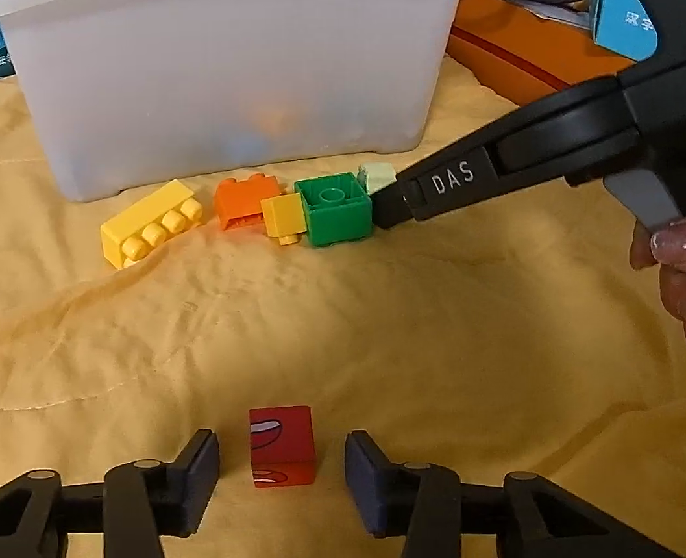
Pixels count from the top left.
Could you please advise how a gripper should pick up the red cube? Close the jaws gently on two opposite sides of the cube, then lift it straight up.
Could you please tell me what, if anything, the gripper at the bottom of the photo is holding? Nothing; its jaws are open.
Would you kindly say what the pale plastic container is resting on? A rumpled yellow cloth.
Report the depth value at the green brick at [334, 208]. Reply in plain English. As far as I can tell, the green brick at [334, 208] is 8.8 inches from the camera.
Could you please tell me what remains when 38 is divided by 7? The remainder is 3, because 7 times 5 is 35.
Find the depth of the red printed cube at [282, 445]. Reply in plain English. In camera coordinates, the red printed cube at [282, 445] has a depth of 5.6 inches.
Camera-to-translucent white bin at [224, 69] range? Reply in plain English. The camera is separated from the translucent white bin at [224, 69] by 9.0 inches.
Find the depth of the small yellow brick at [283, 218]. Reply in plain English. From the viewpoint of this photo, the small yellow brick at [283, 218] is 8.8 inches away.
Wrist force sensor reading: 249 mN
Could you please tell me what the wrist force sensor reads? The wrist force sensor reads 249 mN.
